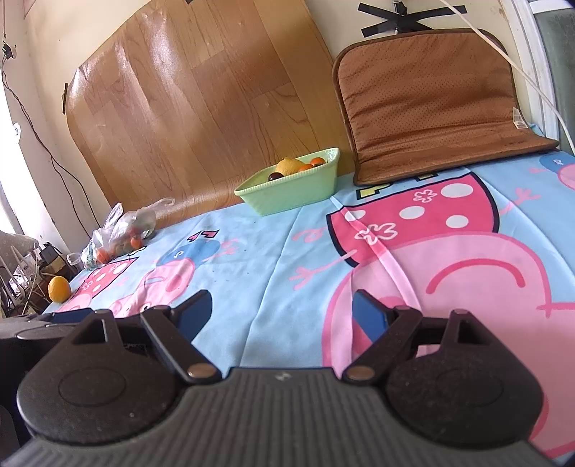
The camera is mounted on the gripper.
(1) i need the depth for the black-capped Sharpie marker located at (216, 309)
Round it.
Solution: not in this picture
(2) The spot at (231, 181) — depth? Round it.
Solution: approximately 0.60m
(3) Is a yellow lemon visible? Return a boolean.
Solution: true
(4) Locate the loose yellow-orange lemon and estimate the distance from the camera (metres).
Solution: (59, 289), 0.45m
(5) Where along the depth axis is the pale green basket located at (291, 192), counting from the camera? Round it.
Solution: approximately 0.39m
